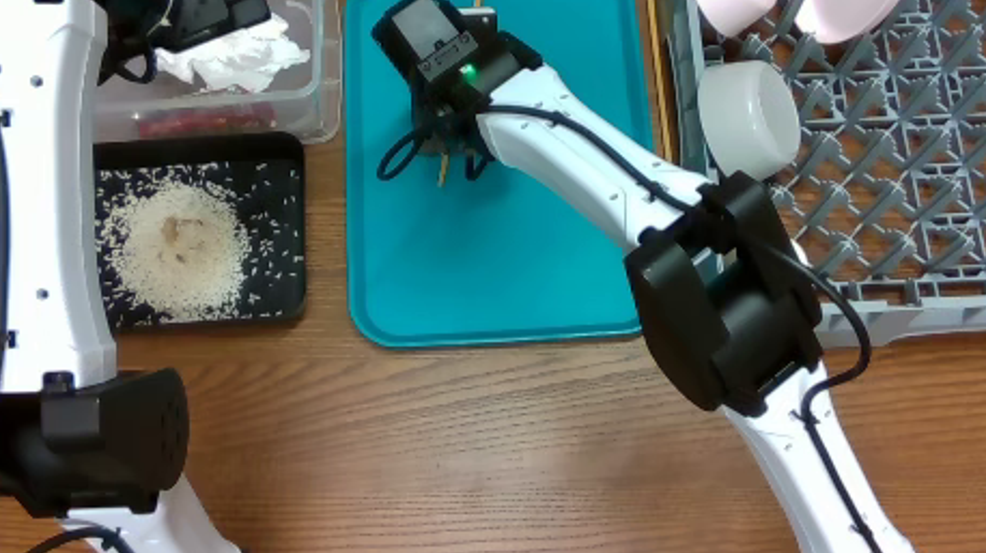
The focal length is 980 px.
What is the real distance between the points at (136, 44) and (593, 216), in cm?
30.5
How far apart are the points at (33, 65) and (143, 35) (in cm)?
16.9
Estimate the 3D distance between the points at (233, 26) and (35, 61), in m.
0.210
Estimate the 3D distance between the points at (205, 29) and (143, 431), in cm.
26.6
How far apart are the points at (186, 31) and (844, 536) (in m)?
0.533
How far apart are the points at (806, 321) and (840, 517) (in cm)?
14.6
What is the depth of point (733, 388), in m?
0.579
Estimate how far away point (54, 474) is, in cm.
48.0
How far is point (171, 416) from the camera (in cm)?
50.6
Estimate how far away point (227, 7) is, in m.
0.611
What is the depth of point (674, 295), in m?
0.549
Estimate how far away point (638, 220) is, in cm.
57.2
